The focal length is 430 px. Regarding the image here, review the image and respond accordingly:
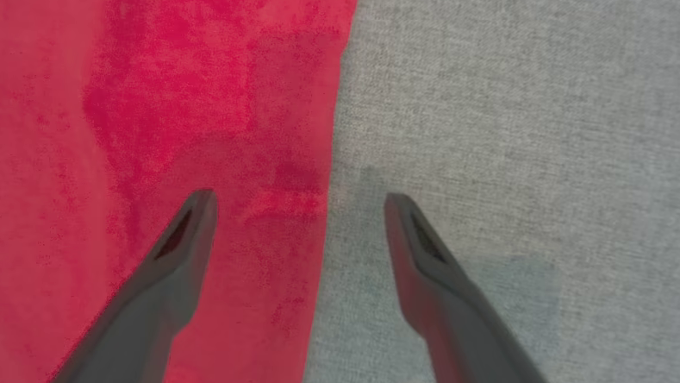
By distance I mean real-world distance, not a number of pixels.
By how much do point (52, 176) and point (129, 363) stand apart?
0.344 ft

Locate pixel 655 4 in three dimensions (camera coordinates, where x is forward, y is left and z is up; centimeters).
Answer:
(15.6, -11.1, 6.6)

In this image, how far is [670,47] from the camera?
158 millimetres

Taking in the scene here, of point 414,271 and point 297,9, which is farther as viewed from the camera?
point 297,9

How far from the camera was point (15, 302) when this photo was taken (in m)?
0.139

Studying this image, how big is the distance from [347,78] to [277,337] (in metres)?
0.093

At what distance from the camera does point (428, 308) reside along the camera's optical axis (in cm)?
8.4

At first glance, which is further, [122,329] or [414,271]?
[414,271]

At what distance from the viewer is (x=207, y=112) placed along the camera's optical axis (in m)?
0.142

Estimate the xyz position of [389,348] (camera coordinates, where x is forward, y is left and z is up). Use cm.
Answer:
(15.8, -1.7, -5.6)

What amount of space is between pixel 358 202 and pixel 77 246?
0.101 metres

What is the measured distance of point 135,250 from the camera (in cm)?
14.1

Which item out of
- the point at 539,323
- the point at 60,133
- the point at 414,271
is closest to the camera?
the point at 414,271

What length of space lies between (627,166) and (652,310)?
0.180 feet

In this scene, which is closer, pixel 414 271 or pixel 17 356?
pixel 414 271

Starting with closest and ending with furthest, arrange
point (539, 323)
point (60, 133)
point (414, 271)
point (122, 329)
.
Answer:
point (122, 329)
point (414, 271)
point (60, 133)
point (539, 323)

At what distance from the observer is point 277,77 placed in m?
0.143

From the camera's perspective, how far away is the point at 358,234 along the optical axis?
0.495 ft

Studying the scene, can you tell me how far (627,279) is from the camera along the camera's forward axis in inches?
6.52

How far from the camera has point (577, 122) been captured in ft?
0.510

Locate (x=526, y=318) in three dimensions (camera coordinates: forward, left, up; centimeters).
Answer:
(16.3, -6.6, -4.5)

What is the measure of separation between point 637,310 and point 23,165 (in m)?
0.227

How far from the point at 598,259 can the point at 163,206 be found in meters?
0.156
